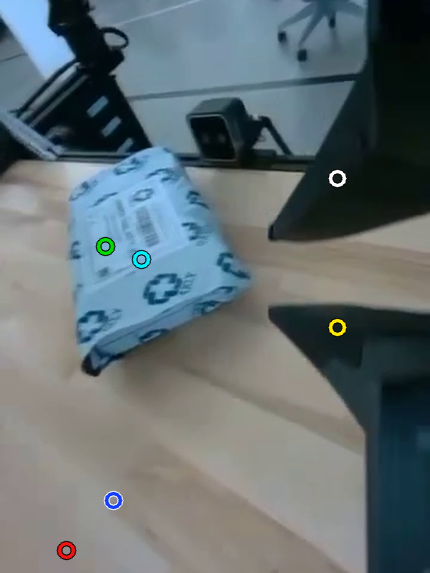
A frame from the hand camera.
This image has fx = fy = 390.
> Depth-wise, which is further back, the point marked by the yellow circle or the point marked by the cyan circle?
point marked by the cyan circle
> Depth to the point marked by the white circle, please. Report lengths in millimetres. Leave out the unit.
67
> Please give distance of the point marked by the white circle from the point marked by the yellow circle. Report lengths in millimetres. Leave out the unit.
26
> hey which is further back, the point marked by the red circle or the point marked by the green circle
point marked by the green circle
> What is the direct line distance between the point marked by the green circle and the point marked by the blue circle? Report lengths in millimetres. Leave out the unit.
162
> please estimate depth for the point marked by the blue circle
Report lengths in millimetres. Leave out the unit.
223
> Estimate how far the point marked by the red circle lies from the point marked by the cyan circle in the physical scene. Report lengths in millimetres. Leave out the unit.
175
